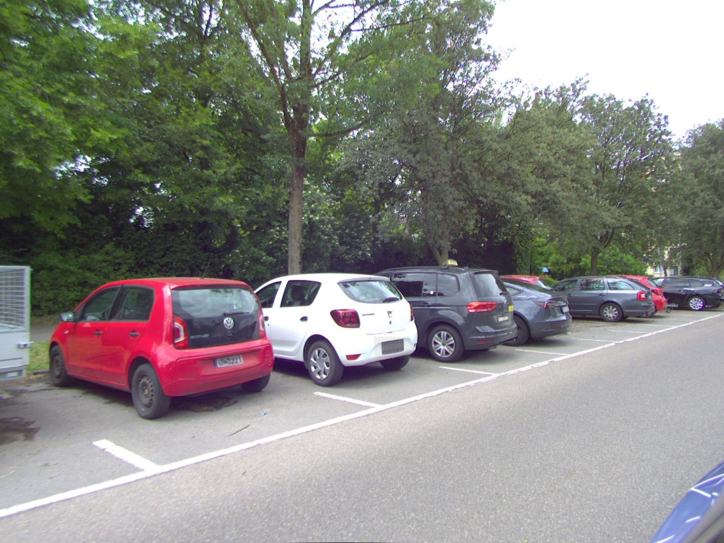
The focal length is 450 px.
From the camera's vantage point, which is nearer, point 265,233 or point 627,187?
point 265,233

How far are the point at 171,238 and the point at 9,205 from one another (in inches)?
175

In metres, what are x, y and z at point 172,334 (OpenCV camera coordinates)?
(-2.00, 0.64, 4.67)

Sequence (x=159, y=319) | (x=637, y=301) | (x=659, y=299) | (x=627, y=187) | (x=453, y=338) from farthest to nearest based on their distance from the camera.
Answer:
(x=627, y=187) → (x=659, y=299) → (x=637, y=301) → (x=453, y=338) → (x=159, y=319)

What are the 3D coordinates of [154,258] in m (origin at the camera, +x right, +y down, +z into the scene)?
(-6.82, -0.42, 14.51)

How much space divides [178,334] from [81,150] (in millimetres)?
10006

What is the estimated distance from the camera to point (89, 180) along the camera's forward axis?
46.7 feet

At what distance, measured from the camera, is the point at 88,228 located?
1299cm

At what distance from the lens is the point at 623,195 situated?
20.9 metres

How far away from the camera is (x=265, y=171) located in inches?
670

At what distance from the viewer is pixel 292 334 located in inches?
261

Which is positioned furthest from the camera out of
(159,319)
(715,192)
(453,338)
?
(715,192)

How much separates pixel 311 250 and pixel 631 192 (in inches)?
583

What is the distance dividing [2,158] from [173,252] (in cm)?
556

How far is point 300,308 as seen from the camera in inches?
258

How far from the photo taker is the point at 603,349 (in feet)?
29.6

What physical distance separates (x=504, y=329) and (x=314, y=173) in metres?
11.4

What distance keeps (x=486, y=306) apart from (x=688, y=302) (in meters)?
17.1

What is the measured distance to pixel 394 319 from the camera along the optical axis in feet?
21.2

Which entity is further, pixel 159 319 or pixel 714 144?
pixel 714 144

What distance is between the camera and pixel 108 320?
5.36m

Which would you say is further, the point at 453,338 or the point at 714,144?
the point at 714,144

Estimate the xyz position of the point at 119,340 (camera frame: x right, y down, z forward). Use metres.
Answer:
(-2.79, 0.77, 5.07)
